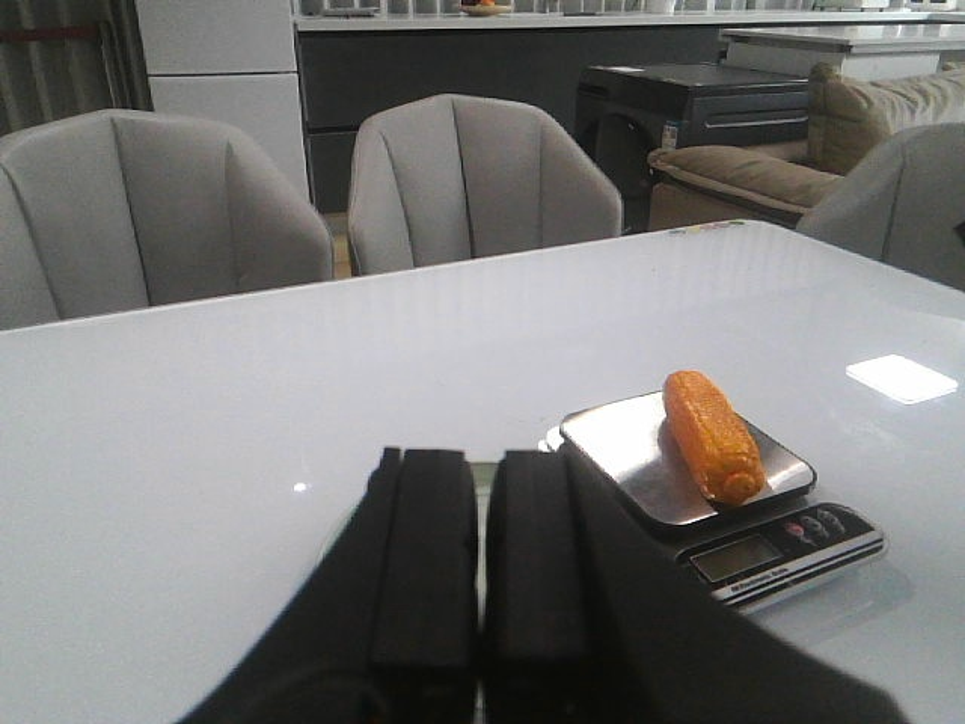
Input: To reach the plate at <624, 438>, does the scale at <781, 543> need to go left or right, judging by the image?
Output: left
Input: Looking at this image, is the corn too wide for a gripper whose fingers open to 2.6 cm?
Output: Yes.
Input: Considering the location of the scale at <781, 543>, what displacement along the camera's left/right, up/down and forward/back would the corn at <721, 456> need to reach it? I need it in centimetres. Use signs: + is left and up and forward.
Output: (-4, -5, 0)
